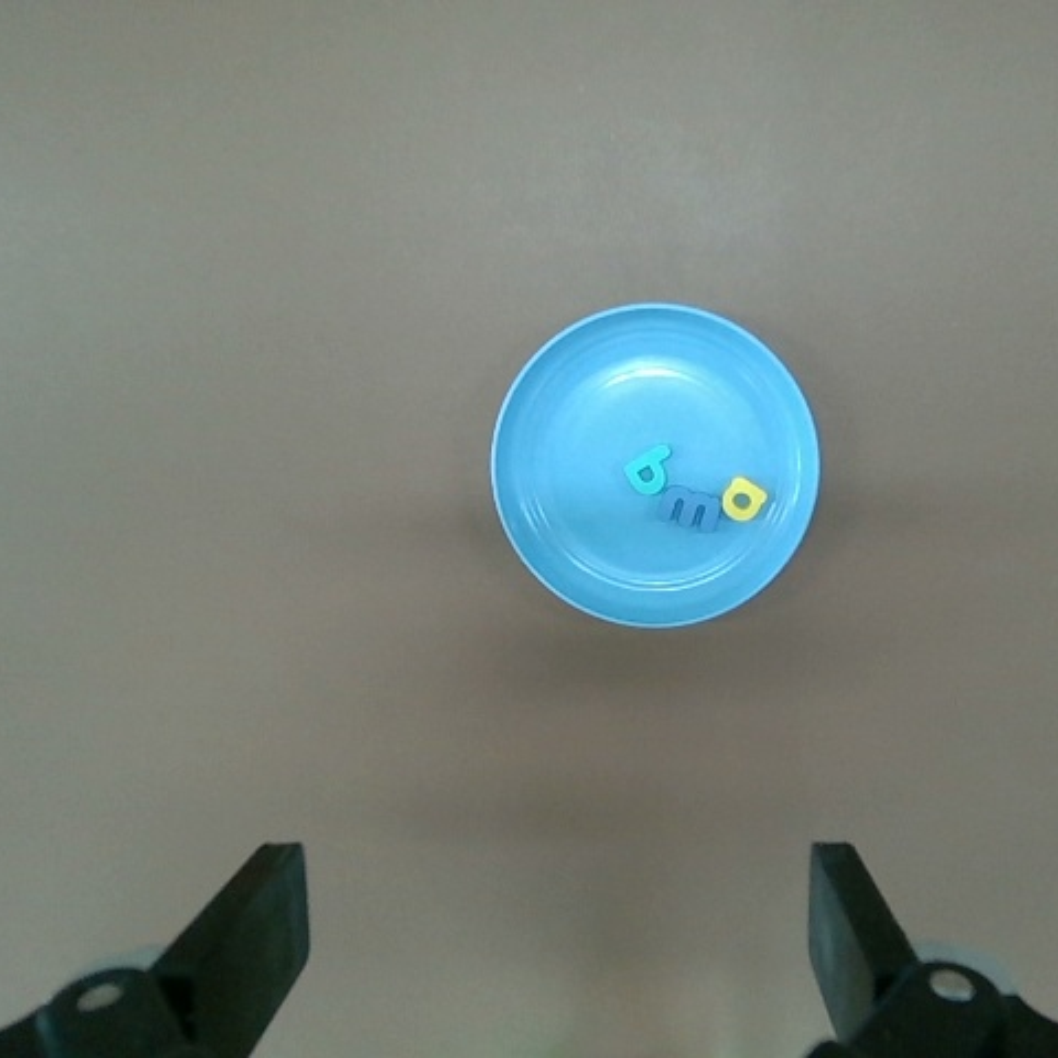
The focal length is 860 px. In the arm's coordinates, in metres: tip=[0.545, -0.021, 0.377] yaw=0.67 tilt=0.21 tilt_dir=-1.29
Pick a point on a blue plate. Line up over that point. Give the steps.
Blue plate: pixel (655, 446)
Spot straight below the gripper: (646, 470)
Gap right in the picture ~ 0.005 m
Gap up in the picture ~ 0.015 m
Picture right, in the arm's axes = (cos(yaw), sin(yaw)) = (cos(0.67), sin(0.67)) = (0.784, 0.621)
Picture up, in the arm's axes = (-sin(yaw), cos(yaw)) = (-0.621, 0.784)
Move = gap right * picture right + gap up * picture up = 0.005 * (0.784, 0.621) + 0.015 * (-0.621, 0.784) = (-0.005, 0.015) m
New position = tip + move = (0.545, -0.021) + (-0.005, 0.015) = (0.540, -0.006) m
Length of the move = sqrt((-0.005)**2 + 0.015**2) = 0.016 m
Lined up before moving (within 0.02 m)? 0.016 < 0.02, so yes
